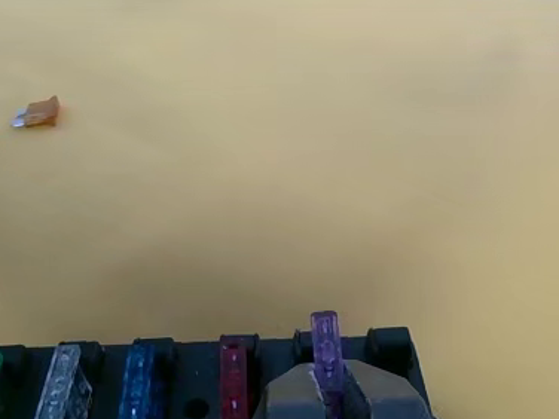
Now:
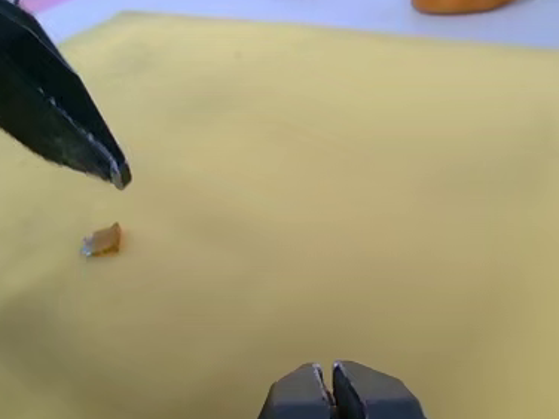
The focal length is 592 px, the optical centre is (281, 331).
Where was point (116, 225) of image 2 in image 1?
[54, 98]
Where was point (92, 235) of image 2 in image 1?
[27, 107]
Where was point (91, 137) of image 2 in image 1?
moved
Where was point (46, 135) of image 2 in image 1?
moved
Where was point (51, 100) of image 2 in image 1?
moved
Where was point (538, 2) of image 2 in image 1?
out of view
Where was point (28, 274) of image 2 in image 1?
out of view
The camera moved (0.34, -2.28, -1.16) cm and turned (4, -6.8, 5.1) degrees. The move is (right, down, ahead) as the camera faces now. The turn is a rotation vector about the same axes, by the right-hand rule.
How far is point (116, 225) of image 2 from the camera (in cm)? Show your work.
Same point in image 1: (54, 98)
Lens distortion: small
With the camera's turn undone = (54, 98) rotated by (-4, 6.8, -5.1) degrees = (119, 169)
Shift in y = 169 - 225 = -56 px
Pixels from centre = 169 - 331 = -162 px
Depth = (focal length * move down - pixels from centre * move ahead) / shift = (592 * (-2.28) - (-162) * (-1.16)) / (-56) = (-1349.76 - 187.92) / (-56) = -1537.68 / (-56) = 27.5 cm
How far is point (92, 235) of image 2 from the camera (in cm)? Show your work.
Same point in image 1: (27, 107)
Lens distortion: small
With the camera's turn undone = (27, 107) rotated by (-4, 6.8, -5.1) degrees = (95, 180)
Shift in y = 180 - 235 = -55 px
Pixels from centre = 180 - 331 = -151 px
Depth = (focal length * move down - pixels from centre * move ahead) / shift = (592 * (-2.28) - (-151) * (-1.16)) / (-55) = (-1349.76 - 175.16) / (-55) = -1524.92 / (-55) = 27.7 cm
